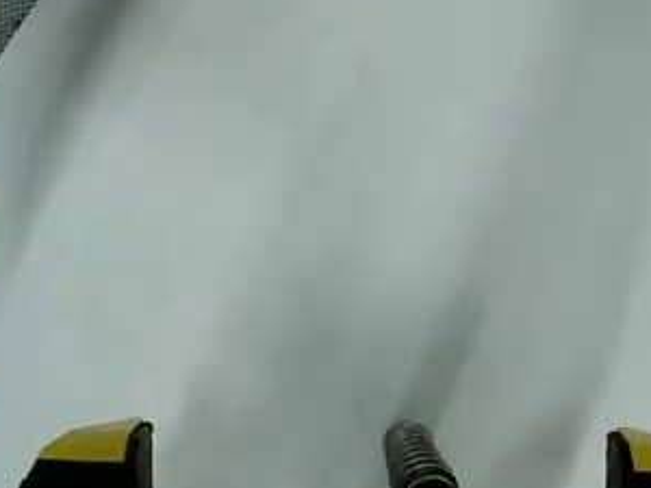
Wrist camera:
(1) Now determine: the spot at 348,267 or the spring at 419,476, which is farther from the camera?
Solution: spot at 348,267
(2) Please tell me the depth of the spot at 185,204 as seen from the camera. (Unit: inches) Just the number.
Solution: 6.5
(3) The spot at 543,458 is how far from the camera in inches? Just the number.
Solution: 5.3
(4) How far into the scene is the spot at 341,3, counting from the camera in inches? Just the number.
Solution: 7.1
